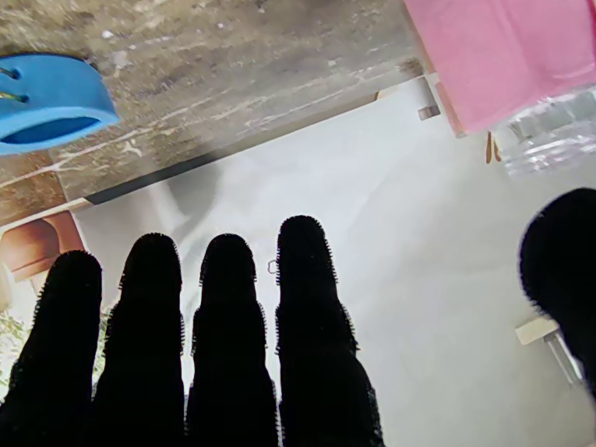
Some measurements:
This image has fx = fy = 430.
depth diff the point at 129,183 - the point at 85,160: 8.0 inches.
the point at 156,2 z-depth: 7.0 inches.
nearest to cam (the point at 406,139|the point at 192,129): The point at 192,129.
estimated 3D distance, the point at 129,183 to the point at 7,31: 16.6 inches.
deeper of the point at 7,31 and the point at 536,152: The point at 536,152.
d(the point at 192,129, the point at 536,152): 11.4 inches.
